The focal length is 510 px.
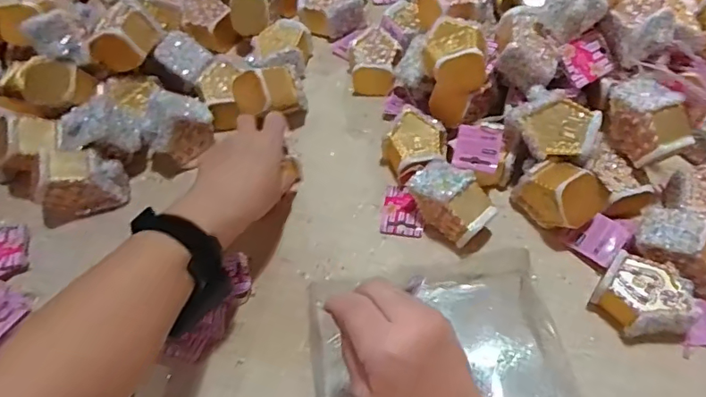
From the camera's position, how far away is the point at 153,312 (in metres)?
0.362

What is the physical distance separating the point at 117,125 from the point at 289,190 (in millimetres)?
186

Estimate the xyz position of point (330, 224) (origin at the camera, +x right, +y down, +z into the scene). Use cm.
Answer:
(-2.2, 2.8, 54.1)

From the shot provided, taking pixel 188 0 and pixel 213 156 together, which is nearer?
pixel 213 156

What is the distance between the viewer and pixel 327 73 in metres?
0.675

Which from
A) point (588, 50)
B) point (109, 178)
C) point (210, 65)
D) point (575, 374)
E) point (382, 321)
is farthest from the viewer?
point (210, 65)

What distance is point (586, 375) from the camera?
0.433 metres

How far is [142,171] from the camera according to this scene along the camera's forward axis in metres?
0.617

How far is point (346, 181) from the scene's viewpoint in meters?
0.573

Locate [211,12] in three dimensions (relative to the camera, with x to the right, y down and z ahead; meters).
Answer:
(-0.180, -0.241, 0.693)

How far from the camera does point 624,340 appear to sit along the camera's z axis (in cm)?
44.8

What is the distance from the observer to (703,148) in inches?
20.75

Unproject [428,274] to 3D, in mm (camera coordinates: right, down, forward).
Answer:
(77, 77, 507)

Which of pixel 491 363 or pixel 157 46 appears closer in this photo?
pixel 491 363

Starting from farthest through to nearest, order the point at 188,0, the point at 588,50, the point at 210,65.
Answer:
the point at 188,0 → the point at 210,65 → the point at 588,50

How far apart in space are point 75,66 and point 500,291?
1.629ft

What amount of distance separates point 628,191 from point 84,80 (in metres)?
0.580

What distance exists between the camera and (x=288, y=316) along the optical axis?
1.628 ft

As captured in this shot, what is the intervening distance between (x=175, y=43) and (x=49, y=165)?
20.4cm

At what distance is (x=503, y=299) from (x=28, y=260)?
486 millimetres

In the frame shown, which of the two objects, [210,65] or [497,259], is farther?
[210,65]

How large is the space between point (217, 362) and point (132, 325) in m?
0.151

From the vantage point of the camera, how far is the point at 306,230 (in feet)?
1.767
